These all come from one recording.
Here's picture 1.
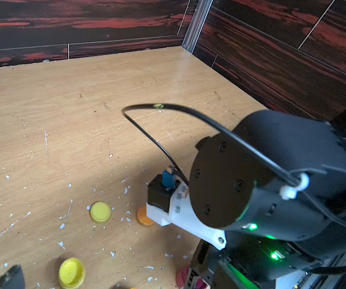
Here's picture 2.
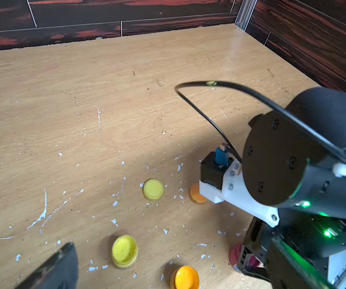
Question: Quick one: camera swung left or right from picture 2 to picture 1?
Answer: Right.

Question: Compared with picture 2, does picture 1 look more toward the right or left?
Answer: Right.

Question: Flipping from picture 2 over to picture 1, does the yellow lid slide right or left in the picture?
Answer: Left.

